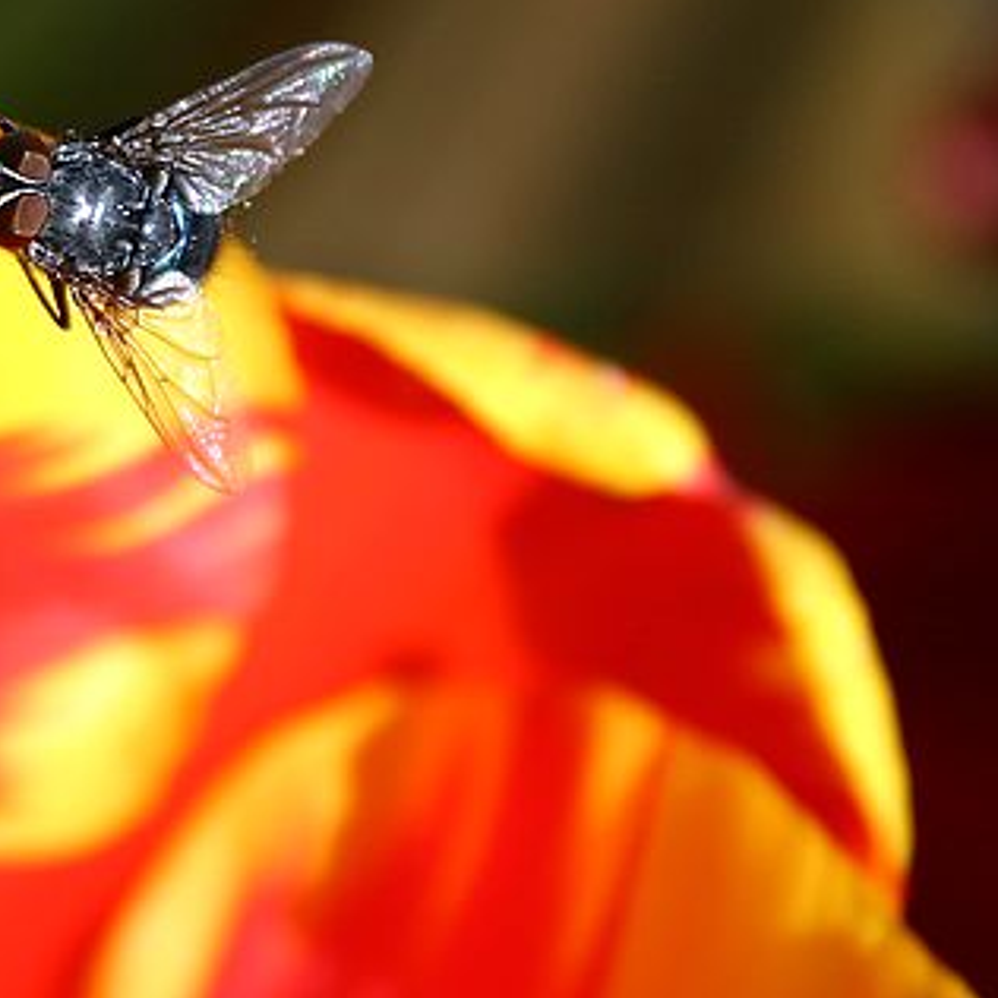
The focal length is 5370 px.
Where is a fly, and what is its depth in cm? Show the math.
Pixel: (146, 222)
Endpoints: (71, 323), (304, 45)
Apparent size = √((304 − 71)² + (323 − 45)²) = 363 px
Real size ≈ 1.0 cm
Distance = focal length × real size / apparent size = 5370 × 1.0 / 363 = 14.8 cm
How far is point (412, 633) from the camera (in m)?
0.15
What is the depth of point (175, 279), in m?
0.15
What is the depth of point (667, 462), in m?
0.14
